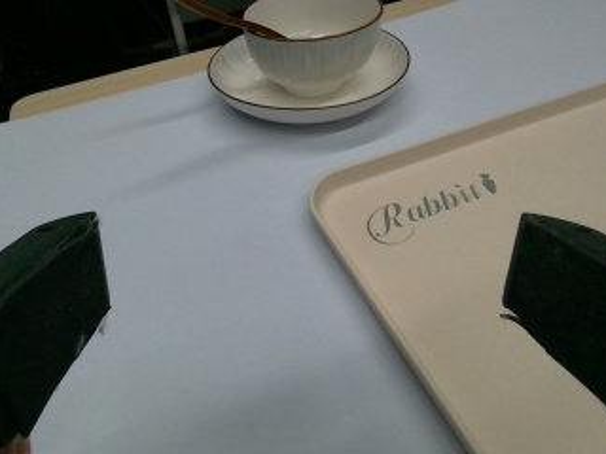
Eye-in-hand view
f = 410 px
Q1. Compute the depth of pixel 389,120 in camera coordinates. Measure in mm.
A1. 351

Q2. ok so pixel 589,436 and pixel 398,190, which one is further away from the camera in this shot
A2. pixel 398,190

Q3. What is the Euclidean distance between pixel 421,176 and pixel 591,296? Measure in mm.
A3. 229

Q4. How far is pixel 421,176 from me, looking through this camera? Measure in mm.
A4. 298

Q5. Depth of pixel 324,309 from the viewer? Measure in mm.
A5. 230

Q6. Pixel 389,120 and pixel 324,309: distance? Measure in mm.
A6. 192

